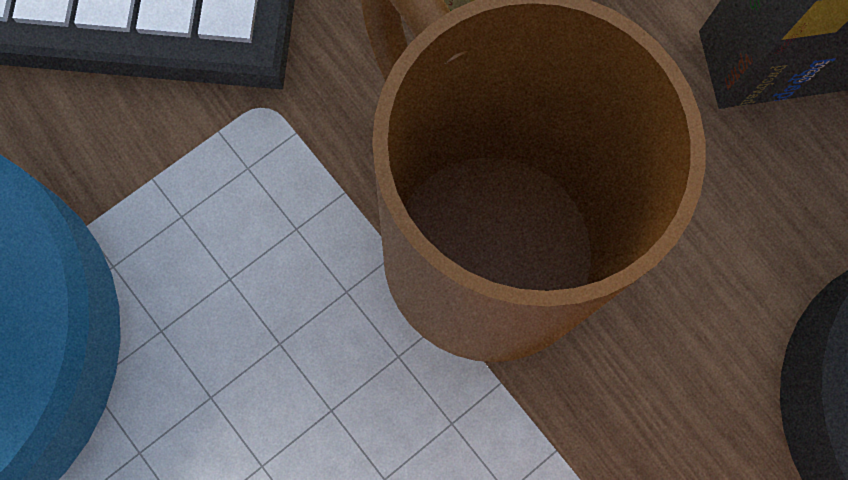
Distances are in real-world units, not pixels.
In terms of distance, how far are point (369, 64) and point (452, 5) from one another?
0.03 meters

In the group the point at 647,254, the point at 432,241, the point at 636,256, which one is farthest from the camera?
the point at 432,241

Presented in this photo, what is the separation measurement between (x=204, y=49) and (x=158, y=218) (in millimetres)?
54

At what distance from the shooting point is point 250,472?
257mm

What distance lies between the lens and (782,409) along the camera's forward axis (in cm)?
26.0

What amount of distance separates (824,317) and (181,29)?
207 mm

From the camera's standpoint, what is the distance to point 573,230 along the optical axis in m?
0.27

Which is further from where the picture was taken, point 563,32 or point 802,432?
point 802,432

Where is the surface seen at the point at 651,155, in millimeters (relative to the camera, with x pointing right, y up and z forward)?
(52, 19, 202)

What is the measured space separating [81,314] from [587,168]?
5.63 inches

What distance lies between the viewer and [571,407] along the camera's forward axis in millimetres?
264

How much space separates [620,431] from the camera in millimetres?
262

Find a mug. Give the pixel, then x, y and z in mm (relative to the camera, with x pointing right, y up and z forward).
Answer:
(524, 165), at (31, 23, 277)

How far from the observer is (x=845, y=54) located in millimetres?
258

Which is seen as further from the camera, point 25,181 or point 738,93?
point 738,93

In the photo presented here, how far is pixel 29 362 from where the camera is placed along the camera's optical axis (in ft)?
0.75

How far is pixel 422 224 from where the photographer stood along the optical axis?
0.891ft

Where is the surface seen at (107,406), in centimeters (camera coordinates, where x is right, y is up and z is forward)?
(-9.3, -4.9, 26.0)
